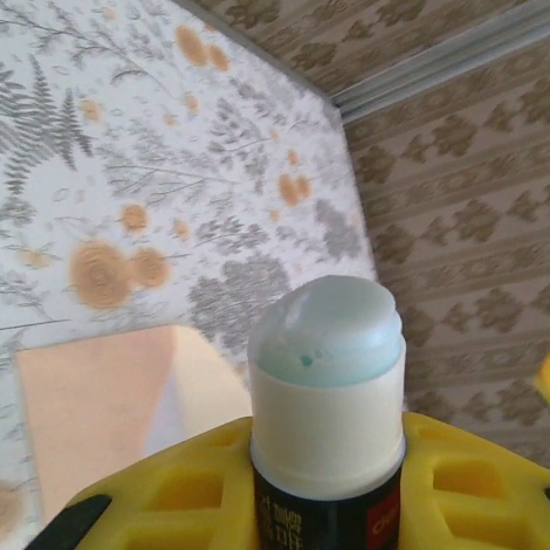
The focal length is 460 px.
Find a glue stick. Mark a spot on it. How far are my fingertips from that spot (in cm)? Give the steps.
Where the fingertips would meet: at (326, 440), depth ≈ 9.4 cm
Glue stick: at (328, 343), depth ≈ 5.8 cm
Ahead = object depth − fingertip depth = 5.8 − 9.4 = -3.6 cm
Right of the fingertips ≈ 0.0 cm
Down from the fingertips ≈ -2.5 cm
Distance = √(ahead² + right² + down²) = √((-3.6)² + 0.0² + (-2.5)²) = 4.4 cm
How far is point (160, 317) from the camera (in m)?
0.335
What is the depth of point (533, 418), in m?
0.668
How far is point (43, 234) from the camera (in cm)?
27.3
